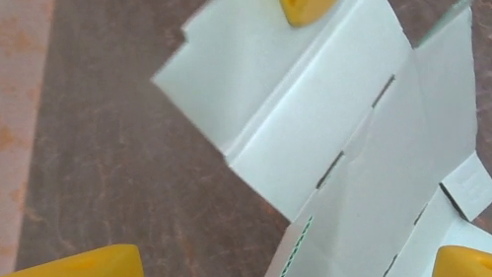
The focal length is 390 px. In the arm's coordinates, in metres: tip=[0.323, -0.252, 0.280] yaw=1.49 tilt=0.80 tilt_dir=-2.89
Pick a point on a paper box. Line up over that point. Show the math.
Paper box: at (365, 168)
Spot straight below the gripper: (366, 248)
Gap right in the picture ≈ 0.008 m
Gap up in the picture ≈ 0.038 m
Picture right, in the arm's axes = (cos(yaw), sin(yaw)) = (cos(1.49), sin(1.49)) = (0.081, 0.997)
Picture up, in the arm's axes = (-sin(yaw), cos(yaw)) = (-0.997, 0.081)
Move = gap right * picture right + gap up * picture up = 0.008 * (0.081, 0.997) + 0.038 * (-0.997, 0.081) = (-0.037, 0.011) m
Goal = tip + move = (0.323, -0.252) + (-0.037, 0.011) = (0.286, -0.241) m
Distance to move = sqrt((-0.037)^2 + 0.011^2) = 0.039 m
Lined up to begin with (within 0.02 m)? 0.039 >= 0.02, so no
